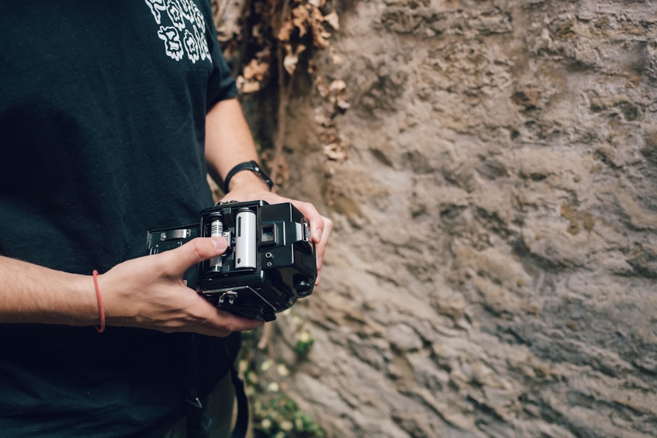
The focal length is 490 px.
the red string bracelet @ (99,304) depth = 45.9 cm
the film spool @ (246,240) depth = 48.8 cm
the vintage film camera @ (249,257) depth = 48.3 cm
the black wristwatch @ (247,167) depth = 68.5 cm
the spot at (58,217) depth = 49.2 cm
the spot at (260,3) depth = 95.9 cm
